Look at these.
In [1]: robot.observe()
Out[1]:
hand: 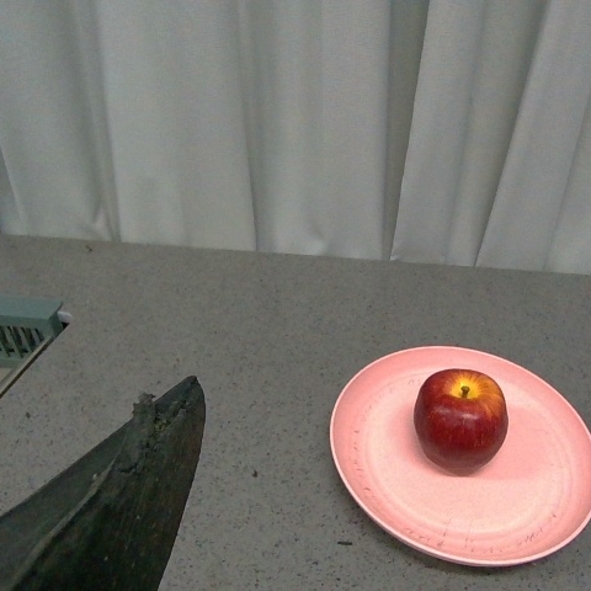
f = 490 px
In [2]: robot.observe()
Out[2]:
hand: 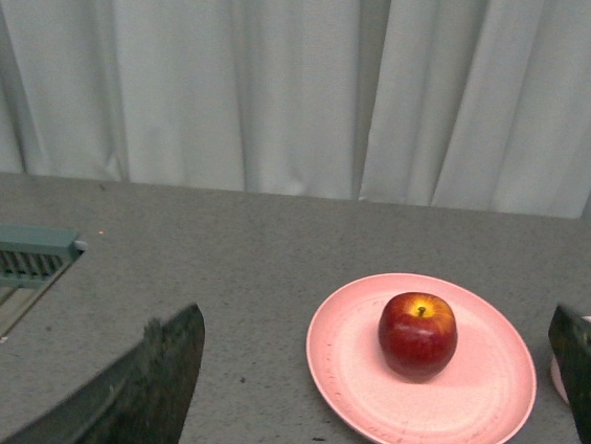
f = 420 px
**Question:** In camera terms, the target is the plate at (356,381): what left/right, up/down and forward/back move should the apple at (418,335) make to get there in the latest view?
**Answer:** Left by 5.5 cm; down by 5.3 cm; forward by 3.0 cm

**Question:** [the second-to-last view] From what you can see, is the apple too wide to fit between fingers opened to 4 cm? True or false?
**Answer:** True

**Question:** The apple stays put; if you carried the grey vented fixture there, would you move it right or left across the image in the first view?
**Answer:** Right

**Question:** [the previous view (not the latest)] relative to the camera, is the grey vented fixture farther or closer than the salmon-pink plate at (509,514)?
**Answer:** Farther

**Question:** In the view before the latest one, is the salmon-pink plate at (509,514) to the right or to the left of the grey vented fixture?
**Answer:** Right

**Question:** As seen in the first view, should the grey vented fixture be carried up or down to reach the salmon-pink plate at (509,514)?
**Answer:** Down

